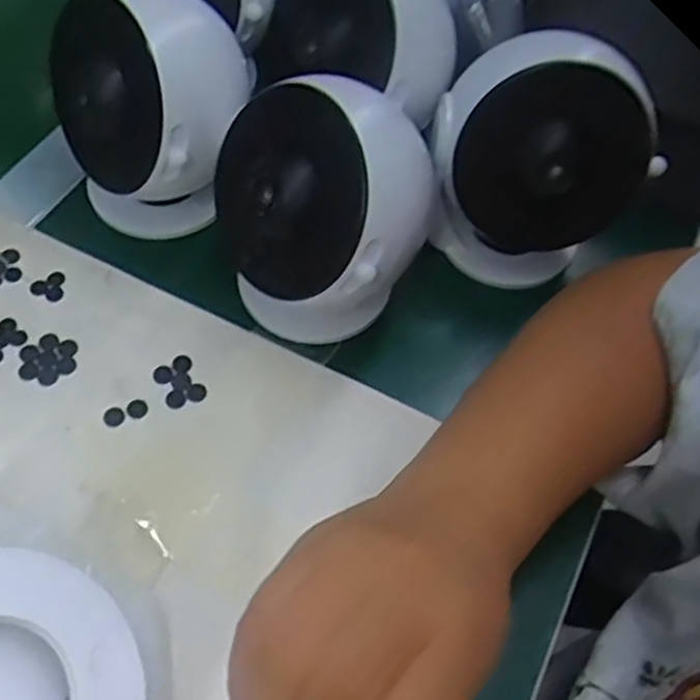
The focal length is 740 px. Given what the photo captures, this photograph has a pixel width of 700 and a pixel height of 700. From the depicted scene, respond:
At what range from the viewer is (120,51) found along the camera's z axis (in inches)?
13.97

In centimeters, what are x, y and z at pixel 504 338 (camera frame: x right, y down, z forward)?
(9.1, -0.7, 43.6)

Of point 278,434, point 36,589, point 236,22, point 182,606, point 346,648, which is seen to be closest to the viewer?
point 346,648

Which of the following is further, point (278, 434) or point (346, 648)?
point (278, 434)

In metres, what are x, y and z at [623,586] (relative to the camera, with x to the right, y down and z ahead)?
(0.215, 0.186, 0.581)

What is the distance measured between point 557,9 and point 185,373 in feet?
1.054

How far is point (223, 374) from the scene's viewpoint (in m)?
0.385

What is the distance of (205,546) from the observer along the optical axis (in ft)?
1.109

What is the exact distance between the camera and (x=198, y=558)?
334 mm

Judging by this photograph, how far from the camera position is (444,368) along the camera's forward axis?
0.455 m

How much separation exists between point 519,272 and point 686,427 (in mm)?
148

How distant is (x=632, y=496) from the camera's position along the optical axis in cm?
32.0

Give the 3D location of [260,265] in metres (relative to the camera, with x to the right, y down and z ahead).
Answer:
(-0.043, -0.040, 0.353)

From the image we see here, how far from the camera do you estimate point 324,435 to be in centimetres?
37.8

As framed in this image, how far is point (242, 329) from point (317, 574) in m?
0.217

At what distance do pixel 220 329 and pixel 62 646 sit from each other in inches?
8.13

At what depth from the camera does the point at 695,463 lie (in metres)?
0.290

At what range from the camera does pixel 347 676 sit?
0.181m

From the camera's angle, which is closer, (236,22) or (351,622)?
(351,622)

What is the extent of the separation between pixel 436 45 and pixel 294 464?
0.790 feet

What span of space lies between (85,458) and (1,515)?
0.158 ft

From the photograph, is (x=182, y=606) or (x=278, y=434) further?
(x=278, y=434)

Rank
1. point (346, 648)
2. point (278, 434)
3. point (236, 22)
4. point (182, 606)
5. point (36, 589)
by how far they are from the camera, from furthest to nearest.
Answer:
point (236, 22) → point (278, 434) → point (182, 606) → point (36, 589) → point (346, 648)
